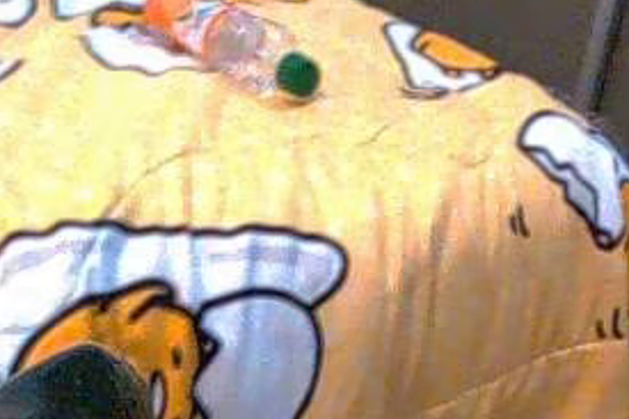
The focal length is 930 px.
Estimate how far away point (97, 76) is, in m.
0.637
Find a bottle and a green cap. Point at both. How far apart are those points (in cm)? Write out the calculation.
Bottle: at (243, 46), depth ≈ 67.7 cm
Green cap: at (300, 74), depth ≈ 64.5 cm
Gap in the image plane ≈ 5.3 cm
Depth gap = 67.7 - 64.5 = 3.2 cm
Total distance = sqrt(gap in the image plane^2 + depth gap^2) = sqrt(5.3^2 + 3.2^2) = 6.2 cm
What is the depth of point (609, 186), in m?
0.723
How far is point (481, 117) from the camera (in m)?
0.704
